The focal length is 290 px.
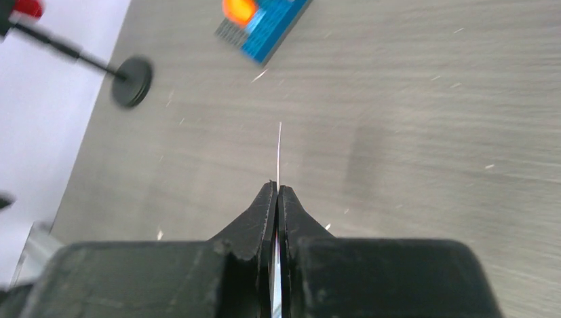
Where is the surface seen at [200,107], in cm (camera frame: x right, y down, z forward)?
(-13.1, -8.4, 48.0)

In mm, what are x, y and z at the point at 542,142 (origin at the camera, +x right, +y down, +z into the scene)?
(237, -15, 261)

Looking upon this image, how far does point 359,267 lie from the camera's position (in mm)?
32

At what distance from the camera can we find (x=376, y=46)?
358mm

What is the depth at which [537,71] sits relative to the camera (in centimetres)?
27.4

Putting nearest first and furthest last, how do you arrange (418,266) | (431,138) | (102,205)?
(418,266), (431,138), (102,205)

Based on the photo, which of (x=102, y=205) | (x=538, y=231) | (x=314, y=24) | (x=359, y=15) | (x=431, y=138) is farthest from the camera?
(x=102, y=205)

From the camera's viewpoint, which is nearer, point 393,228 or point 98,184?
point 393,228

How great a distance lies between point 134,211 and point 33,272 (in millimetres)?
311

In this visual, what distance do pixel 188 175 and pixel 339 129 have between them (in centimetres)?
24.6

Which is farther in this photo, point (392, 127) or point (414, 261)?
point (392, 127)

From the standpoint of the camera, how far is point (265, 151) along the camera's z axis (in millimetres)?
401

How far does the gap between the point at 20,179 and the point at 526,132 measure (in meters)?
0.83

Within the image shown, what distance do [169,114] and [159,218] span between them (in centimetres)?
17.9

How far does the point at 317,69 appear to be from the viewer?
1.283 ft

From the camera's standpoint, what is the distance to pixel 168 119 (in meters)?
0.51

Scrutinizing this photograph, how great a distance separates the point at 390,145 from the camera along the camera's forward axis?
32.4 cm

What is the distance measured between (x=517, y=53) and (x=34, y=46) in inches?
31.12

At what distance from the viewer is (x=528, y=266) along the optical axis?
24.7 cm

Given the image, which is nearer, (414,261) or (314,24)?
(414,261)

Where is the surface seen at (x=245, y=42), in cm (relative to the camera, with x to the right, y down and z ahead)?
(-5.1, -16.9, 42.5)

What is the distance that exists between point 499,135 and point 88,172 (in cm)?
68.4

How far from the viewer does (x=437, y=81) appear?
0.32 meters
